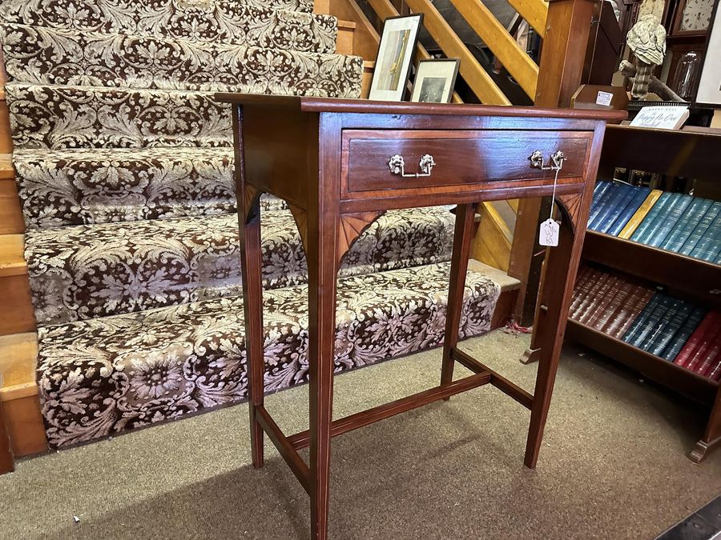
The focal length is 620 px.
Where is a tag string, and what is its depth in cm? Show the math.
Position in the image: (554, 193)
Opposite edges: (550, 219), (557, 167)
Span in pixels = sqrt((557 - 550)^2 + (219 - 167)^2) = 52 px
True span: about 11.6 cm
Distance from the camera = focal length * true span / span in pixels = 620 * 11.6 / 52 = 138.3 cm
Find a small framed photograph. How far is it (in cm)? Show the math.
Position in the image: (395, 57)
Opposite edges: (383, 100), (407, 16)
Span in pixels = sqrt((407 - 383)^2 + (100 - 16)^2) = 87 px
True span: about 34.2 cm
Distance from the camera = focal length * true span / span in pixels = 620 * 34.2 / 87 = 243.7 cm
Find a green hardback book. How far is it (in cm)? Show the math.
Position in the image: (686, 224)
Opposite edges: (667, 249), (706, 198)
Span in pixels = sqrt((706 - 667)^2 + (249 - 198)^2) = 64 px
True span: about 18.8 cm
Distance from the camera = focal length * true span / span in pixels = 620 * 18.8 / 64 = 182.1 cm
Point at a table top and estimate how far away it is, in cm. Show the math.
Position in the image: (411, 109)
Opposite edges: (215, 96), (626, 115)
Span in pixels = sqrt((626 - 215)^2 + (115 - 96)^2) = 411 px
True span: about 73.9 cm
Distance from the camera = focal length * true span / span in pixels = 620 * 73.9 / 411 = 111.5 cm
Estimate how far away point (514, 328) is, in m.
2.29
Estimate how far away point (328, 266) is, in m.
1.13
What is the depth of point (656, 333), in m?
1.92
